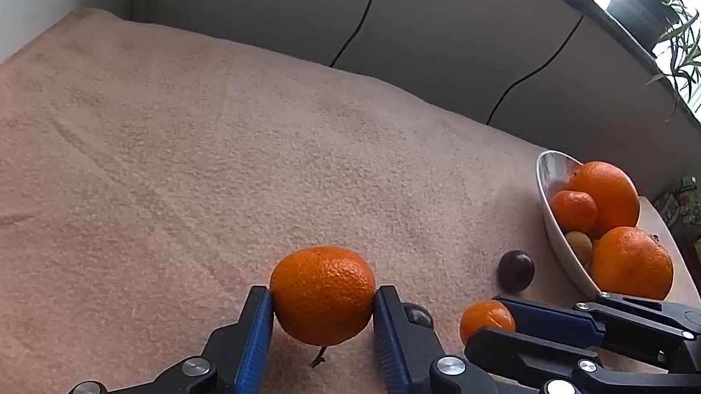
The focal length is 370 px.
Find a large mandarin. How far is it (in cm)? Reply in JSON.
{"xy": [323, 282], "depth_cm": 11.6}
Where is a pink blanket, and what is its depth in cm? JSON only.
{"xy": [119, 174], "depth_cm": 15.9}
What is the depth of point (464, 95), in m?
0.470
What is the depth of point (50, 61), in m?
0.186
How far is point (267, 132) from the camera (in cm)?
21.4
